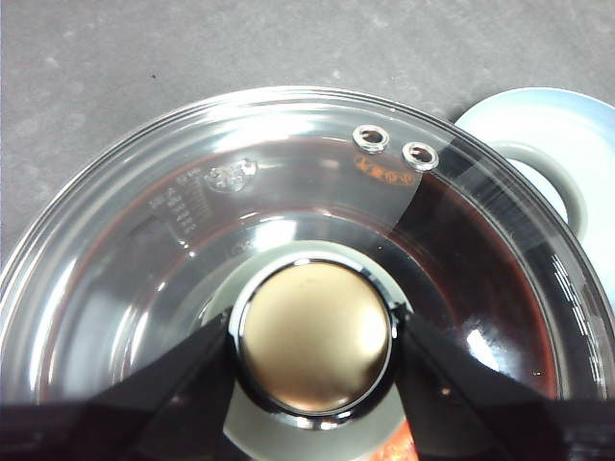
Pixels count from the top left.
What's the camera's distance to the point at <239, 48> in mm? 391 millimeters
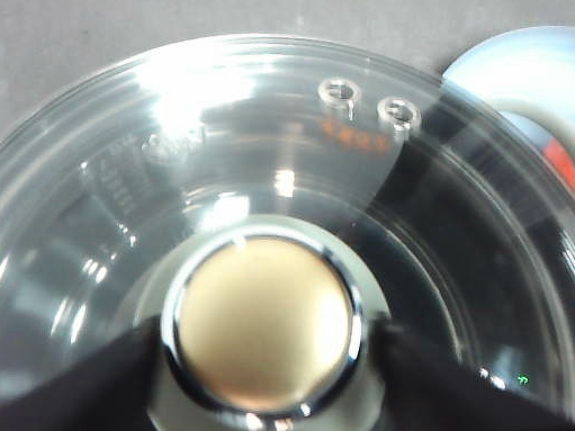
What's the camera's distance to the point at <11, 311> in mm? 196 millimeters
